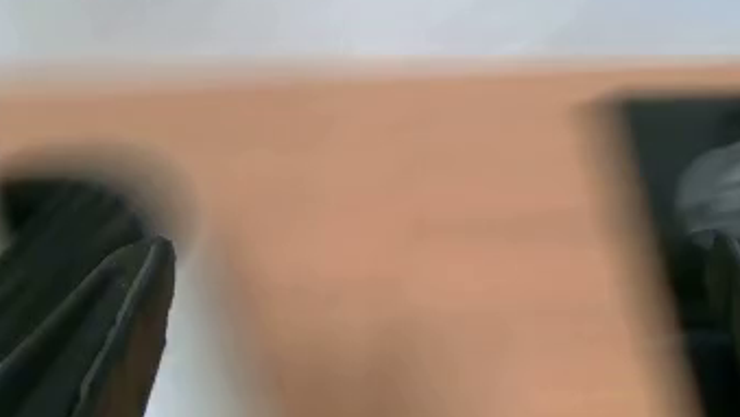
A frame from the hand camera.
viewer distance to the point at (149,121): 0.78 m
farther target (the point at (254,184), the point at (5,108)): The point at (5,108)
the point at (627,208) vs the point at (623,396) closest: The point at (623,396)
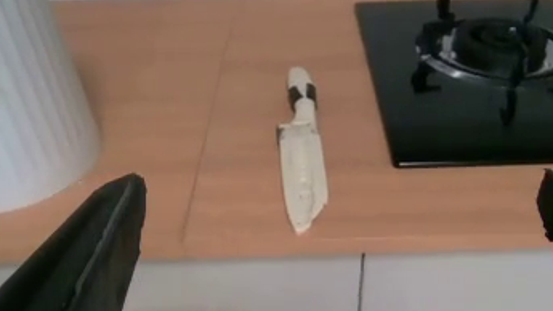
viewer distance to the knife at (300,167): 0.48 m
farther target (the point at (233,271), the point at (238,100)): The point at (238,100)
